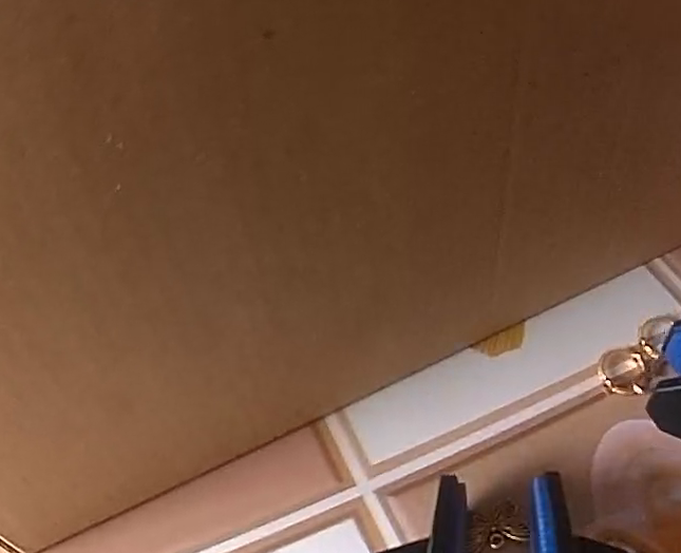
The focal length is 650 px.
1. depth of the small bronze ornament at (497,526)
The small bronze ornament at (497,526) is at a depth of 0.116 m.
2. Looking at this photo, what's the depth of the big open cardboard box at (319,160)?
The distance between the lens and the big open cardboard box at (319,160) is 0.091 m.
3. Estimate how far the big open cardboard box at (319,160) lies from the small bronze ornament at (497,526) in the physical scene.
Going straight from the small bronze ornament at (497,526) to the big open cardboard box at (319,160) covers 0.076 m.
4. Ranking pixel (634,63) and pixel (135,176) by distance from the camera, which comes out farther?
Of the pair pixel (634,63) and pixel (135,176), the one farther out is pixel (634,63).
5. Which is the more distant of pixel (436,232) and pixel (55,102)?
Comparing pixel (436,232) with pixel (55,102), the object at greater depth is pixel (436,232).
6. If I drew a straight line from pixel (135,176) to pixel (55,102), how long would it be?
Pixel (55,102) lies at a distance from pixel (135,176) of about 0.016 m.
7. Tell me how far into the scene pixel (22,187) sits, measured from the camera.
The range from the camera to pixel (22,187) is 0.073 m.
